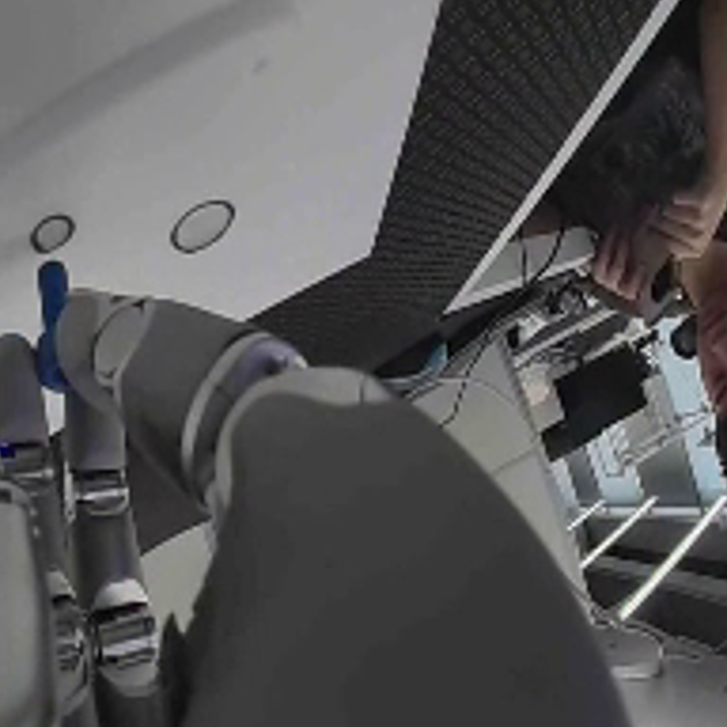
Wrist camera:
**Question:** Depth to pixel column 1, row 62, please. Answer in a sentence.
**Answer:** The estimated depth of pixel column 1, row 62 from the camera is 0.077 m.

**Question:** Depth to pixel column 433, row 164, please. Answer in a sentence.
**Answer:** The estimated depth of pixel column 433, row 164 from the camera is 0.242 m.

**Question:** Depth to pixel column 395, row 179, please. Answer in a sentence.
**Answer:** The estimated depth of pixel column 395, row 179 from the camera is 0.235 m.

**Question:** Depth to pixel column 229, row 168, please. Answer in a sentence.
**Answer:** The estimated depth of pixel column 229, row 168 from the camera is 0.150 m.

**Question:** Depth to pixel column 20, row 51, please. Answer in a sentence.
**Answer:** The estimated depth of pixel column 20, row 51 from the camera is 0.079 m.

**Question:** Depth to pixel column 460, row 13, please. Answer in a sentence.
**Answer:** The estimated depth of pixel column 460, row 13 from the camera is 0.160 m.

